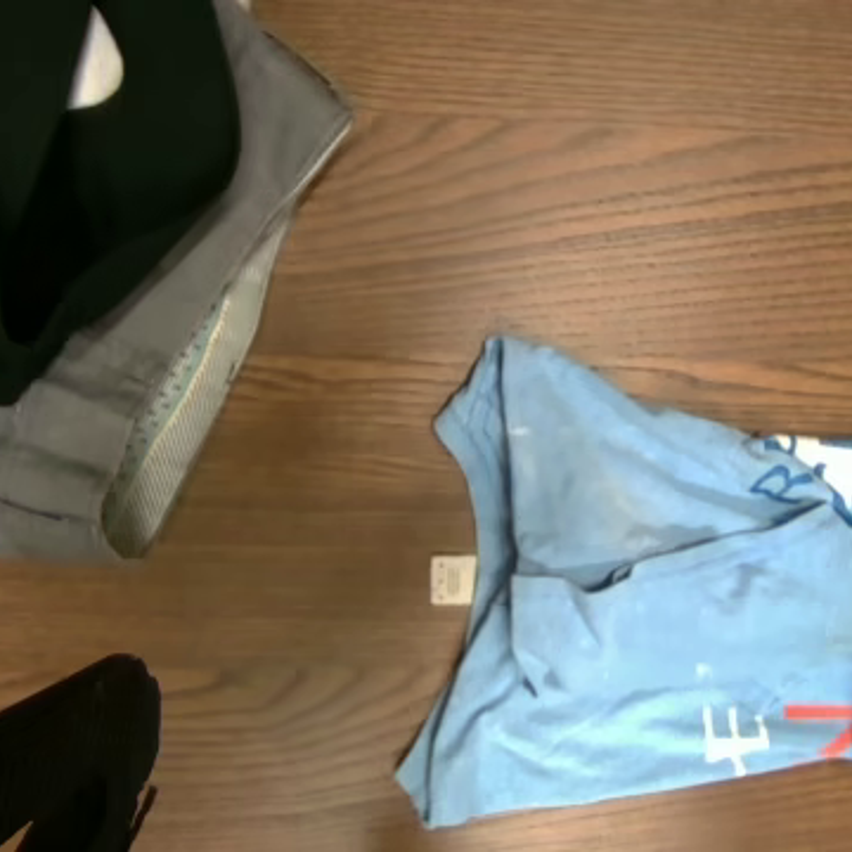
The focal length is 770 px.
Is the white label near x=453, y=569 to the right of the blue cloth near x=730, y=576 or to the left of it, in the image?
A: left
B: right
A
Would a 10cm advance of the gripper push its fingertips past the spot where they're even with the white label near x=453, y=569?
A: Yes
B: No
B
Would moving the gripper ahead by 10cm carry its fingertips past the blue cloth near x=730, y=576?
A: No
B: Yes
A
